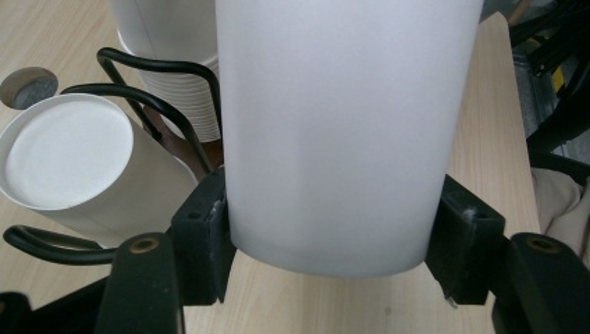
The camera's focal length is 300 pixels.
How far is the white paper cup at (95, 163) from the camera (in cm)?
12.5
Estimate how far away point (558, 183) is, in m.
0.42
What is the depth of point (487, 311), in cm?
25.9
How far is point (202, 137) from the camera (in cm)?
26.7
